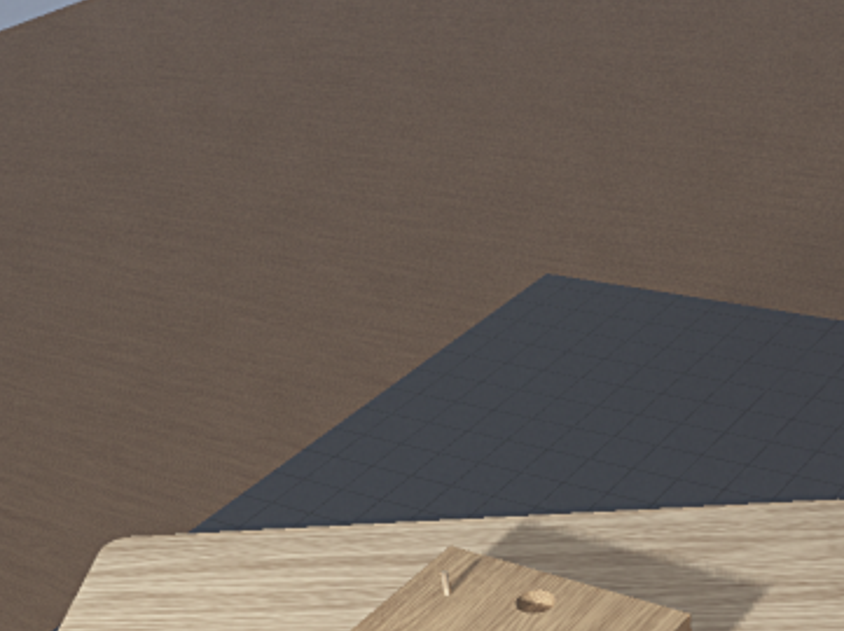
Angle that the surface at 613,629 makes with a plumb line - 90 deg
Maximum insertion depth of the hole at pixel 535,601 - 10 mm
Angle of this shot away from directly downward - 66 deg
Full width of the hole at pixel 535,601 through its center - 24 mm
